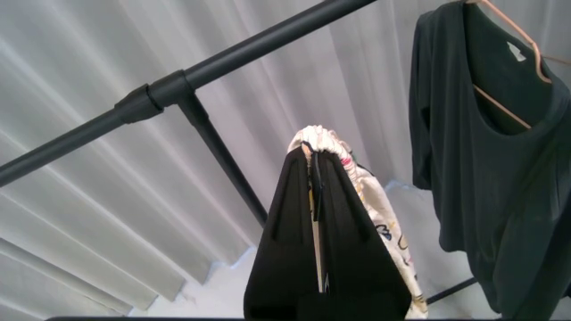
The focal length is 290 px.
<question>If you stretched a string from the spot at (390, 193) straight to the spot at (494, 120), how long would it be?
A: 214 mm
B: 367 mm
C: 630 mm
D: 1083 mm</question>
<answer>D</answer>
<question>The spot at (390, 193) is further than the spot at (167, 99) by how much?
A: 2304 mm
B: 1187 mm
C: 612 mm</question>
<answer>B</answer>
<question>The spot at (447, 159) is it farther from camera than the spot at (316, 111)?
A: No
B: Yes</question>
<answer>A</answer>
<question>Is the spot at (494, 120) less than 330 mm out from the lens?
A: Yes
B: No</question>
<answer>B</answer>
<question>how far between the spot at (155, 302) and the spot at (167, 99)
A: 850 mm
B: 1580 mm</question>
<answer>B</answer>
<question>What depth does the camera see the spot at (155, 302) at?
A: 1517 mm
B: 1037 mm</question>
<answer>A</answer>
<question>What's the depth of the spot at (218, 211) in this frame?
A: 2496 mm
B: 1325 mm
C: 4704 mm</question>
<answer>B</answer>
